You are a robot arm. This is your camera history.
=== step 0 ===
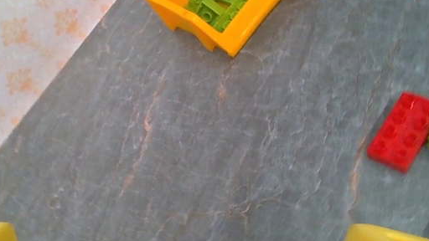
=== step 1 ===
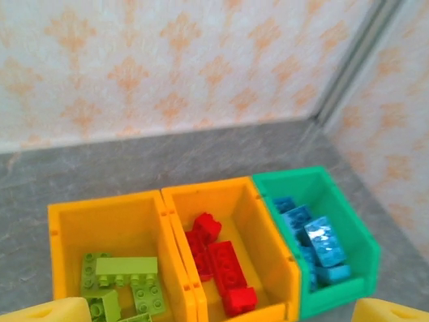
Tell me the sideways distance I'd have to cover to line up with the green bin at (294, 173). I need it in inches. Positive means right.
4.0
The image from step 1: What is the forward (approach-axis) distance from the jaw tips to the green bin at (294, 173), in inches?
13.6
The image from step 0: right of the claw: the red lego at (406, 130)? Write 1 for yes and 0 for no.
1
